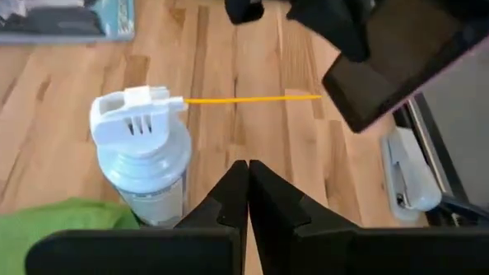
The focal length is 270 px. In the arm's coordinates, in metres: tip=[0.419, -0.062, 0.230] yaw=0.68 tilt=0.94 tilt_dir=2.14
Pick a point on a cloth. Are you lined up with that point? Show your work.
Cloth: pixel (17, 229)
Spot straight below the gripper: (200, 252)
Offset right in the picture ~ -0.192 m
Offset up in the picture ~ 0.014 m
Picture right, in the arm's axes = (cos(yaw), sin(yaw)) = (cos(0.68), sin(0.68)) = (0.778, 0.629)
Picture up, in the arm's axes = (-sin(yaw), cos(yaw)) = (-0.629, 0.778)
Move = offset right * picture right + offset up * picture up = -0.192 * (0.778, 0.629) + 0.014 * (-0.629, 0.778) = (-0.158, -0.110) m
Goal = tip + move = (0.419, -0.062) + (-0.158, -0.110) = (0.261, -0.172) m
Length of the move = sqrt((-0.158)**2 + (-0.110)**2) = 0.193 m
Lined up (within 0.02 m)? 0.193 >= 0.02, so no
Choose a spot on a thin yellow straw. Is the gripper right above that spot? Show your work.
Thin yellow straw: pixel (303, 97)
Spot straight below the gripper: (200, 252)
Offset right in the picture ~ 0.153 m
Offset up in the picture ~ 0.230 m
Picture right, in the arm's axes = (cos(yaw), sin(yaw)) = (cos(0.68), sin(0.68)) = (0.778, 0.629)
Picture up, in the arm's axes = (-sin(yaw), cos(yaw)) = (-0.629, 0.778)
Move = offset right * picture right + offset up * picture up = 0.153 * (0.778, 0.629) + 0.230 * (-0.629, 0.778) = (-0.026, 0.275) m
Goal = tip + move = (0.419, -0.062) + (-0.026, 0.275) = (0.393, 0.213) m
Length of the move = sqrt((-0.026)**2 + 0.275**2) = 0.276 m
Lined up (within 0.02 m)? 0.276 >= 0.02, so no
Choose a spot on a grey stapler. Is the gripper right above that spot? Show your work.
Grey stapler: pixel (415, 192)
Spot straight below the gripper: (200, 252)
Offset right in the picture ~ 0.260 m
Offset up in the picture ~ 0.067 m
Picture right, in the arm's axes = (cos(yaw), sin(yaw)) = (cos(0.68), sin(0.68)) = (0.778, 0.629)
Picture up, in the arm's axes = (-sin(yaw), cos(yaw)) = (-0.629, 0.778)
Move = offset right * picture right + offset up * picture up = 0.260 * (0.778, 0.629) + 0.067 * (-0.629, 0.778) = (0.160, 0.216) m
Goal = tip + move = (0.419, -0.062) + (0.160, 0.216) = (0.579, 0.154) m
Length of the move = sqrt(0.160**2 + 0.216**2) = 0.269 m
Lined up (within 0.02 m)? 0.269 >= 0.02, so no
